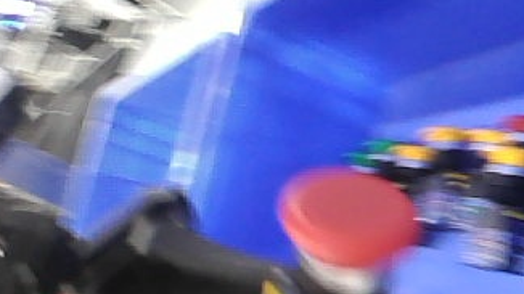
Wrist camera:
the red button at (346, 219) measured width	3.6 cm
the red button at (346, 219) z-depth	20.7 cm
